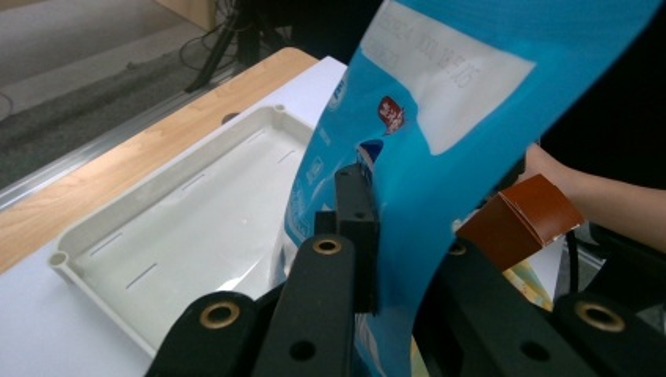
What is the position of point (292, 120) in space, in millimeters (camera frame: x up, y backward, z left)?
(98, -490, 58)

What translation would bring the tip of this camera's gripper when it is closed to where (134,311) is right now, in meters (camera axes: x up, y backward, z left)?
(-0.111, -0.212, 0.201)

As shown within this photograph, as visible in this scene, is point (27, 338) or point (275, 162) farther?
point (275, 162)

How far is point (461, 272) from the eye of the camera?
2.63 inches

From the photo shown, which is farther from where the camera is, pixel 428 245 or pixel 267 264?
pixel 267 264

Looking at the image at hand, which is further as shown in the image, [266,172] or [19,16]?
[19,16]

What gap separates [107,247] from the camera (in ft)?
1.18

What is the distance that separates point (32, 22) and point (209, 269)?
6.696ft

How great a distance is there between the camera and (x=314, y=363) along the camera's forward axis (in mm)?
47

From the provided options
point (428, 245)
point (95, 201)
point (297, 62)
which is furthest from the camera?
point (297, 62)

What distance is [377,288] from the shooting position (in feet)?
0.27

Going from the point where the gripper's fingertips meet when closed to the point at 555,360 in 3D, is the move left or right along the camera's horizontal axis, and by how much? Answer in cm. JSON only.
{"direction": "right", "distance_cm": 2.2}

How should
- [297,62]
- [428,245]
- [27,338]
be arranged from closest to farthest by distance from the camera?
1. [428,245]
2. [27,338]
3. [297,62]

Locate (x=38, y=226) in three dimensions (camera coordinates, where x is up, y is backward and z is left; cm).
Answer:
(-4.3, -38.0, 33.1)

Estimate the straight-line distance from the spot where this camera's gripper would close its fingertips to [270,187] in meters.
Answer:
0.34

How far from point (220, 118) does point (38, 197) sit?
0.824ft

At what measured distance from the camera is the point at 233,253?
1.249ft

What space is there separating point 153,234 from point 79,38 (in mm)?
1797

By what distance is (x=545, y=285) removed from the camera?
0.43 metres

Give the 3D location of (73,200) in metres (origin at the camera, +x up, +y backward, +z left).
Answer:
(-0.014, -0.407, 0.313)

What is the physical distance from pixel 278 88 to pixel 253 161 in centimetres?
17.5

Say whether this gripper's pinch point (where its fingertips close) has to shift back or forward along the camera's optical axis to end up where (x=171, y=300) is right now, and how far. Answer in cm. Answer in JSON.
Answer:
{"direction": "forward", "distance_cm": 22.4}

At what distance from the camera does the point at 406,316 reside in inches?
2.86

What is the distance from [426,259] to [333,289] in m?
0.02

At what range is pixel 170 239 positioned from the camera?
377 mm

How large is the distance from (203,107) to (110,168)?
0.17m

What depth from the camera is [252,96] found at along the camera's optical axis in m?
0.59
